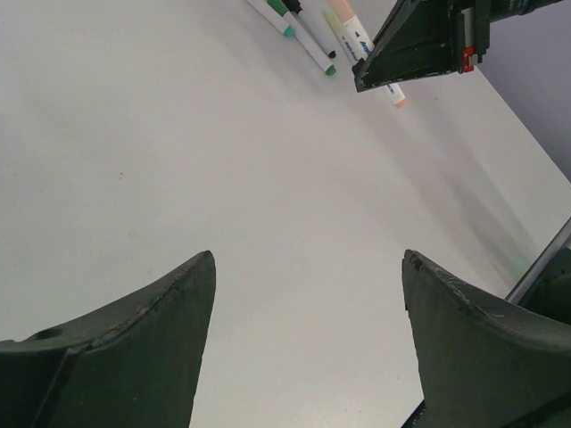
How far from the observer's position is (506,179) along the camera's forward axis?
0.500 metres

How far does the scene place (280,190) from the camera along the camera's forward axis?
346 mm

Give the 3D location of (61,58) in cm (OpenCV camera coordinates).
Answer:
(-18.0, -12.5, 32.0)

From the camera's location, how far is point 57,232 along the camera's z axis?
0.856ft

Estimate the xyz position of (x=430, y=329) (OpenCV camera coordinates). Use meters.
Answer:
(0.044, 0.035, 0.112)

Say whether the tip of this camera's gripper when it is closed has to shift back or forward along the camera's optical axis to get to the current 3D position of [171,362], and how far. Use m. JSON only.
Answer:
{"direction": "back", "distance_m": 0.045}

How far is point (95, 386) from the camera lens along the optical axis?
0.069 m

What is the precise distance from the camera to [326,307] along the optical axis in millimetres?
310

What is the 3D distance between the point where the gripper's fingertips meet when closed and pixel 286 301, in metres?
0.159

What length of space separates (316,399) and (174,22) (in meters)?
0.367

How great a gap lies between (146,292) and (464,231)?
1.293 feet

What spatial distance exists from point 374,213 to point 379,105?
0.158 metres

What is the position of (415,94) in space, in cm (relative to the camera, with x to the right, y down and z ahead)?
(17.4, -16.0, 50.2)

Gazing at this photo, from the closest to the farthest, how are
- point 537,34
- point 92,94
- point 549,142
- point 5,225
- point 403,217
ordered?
1. point 5,225
2. point 92,94
3. point 403,217
4. point 537,34
5. point 549,142

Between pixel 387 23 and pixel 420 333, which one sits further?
pixel 387 23

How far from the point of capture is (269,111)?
15.12 inches

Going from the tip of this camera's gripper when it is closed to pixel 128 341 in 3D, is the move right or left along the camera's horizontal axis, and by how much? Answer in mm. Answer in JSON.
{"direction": "left", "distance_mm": 42}

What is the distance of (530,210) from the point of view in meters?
0.490

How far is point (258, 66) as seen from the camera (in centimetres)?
40.6

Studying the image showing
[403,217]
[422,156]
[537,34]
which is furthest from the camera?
[537,34]

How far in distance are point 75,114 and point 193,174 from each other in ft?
0.317

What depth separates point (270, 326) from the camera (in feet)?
0.938

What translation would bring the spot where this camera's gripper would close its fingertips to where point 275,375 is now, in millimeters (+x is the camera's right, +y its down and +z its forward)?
(-16, 96, 122)

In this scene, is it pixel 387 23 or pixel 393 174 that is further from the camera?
pixel 393 174

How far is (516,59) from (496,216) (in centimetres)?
33.3

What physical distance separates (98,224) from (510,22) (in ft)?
2.218

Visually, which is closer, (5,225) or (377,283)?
(5,225)
